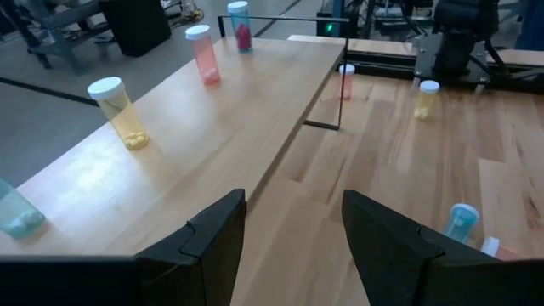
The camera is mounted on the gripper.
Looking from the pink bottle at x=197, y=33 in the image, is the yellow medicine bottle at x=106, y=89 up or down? down
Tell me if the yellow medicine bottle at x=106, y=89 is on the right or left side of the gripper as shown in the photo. left
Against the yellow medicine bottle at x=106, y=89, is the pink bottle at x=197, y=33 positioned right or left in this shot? right
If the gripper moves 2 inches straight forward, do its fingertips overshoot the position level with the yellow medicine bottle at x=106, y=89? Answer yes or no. No
